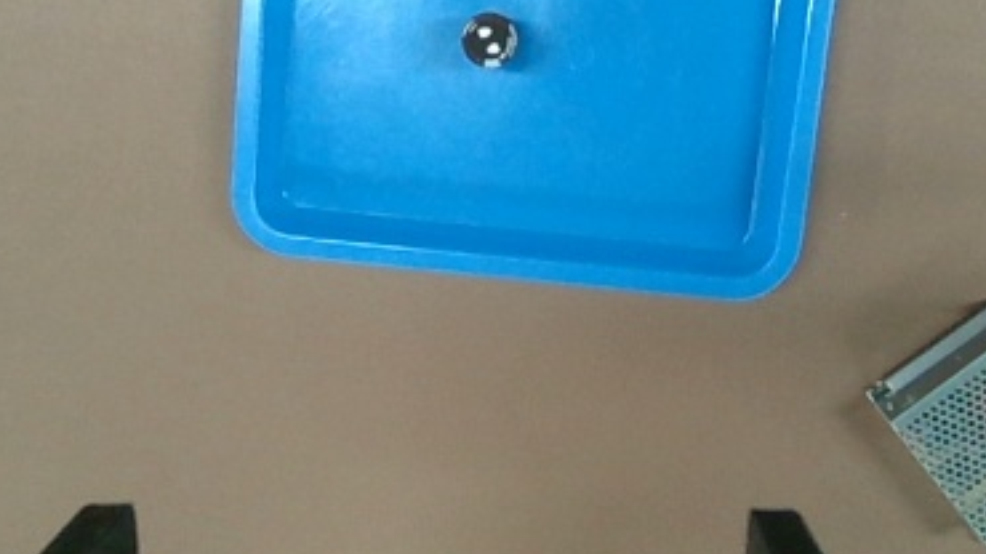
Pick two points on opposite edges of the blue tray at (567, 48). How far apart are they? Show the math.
Physical span: about 33.1 cm
Opposite edges: (244, 20), (820, 71)
Span in the image = sqrt((820 - 244)^2 + (71 - 20)^2) = 578 px
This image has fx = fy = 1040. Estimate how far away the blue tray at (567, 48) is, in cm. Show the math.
Depth = focal length * physical span / span in the image = 1040 * 33.1 / 578 = 59.6 cm
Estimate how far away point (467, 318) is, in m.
0.642
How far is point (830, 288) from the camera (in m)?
0.634
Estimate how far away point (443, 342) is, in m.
0.645
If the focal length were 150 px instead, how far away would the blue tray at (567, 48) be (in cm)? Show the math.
Depth = focal length * physical span / span in the image = 150 * 33.1 / 578 = 8.6 cm
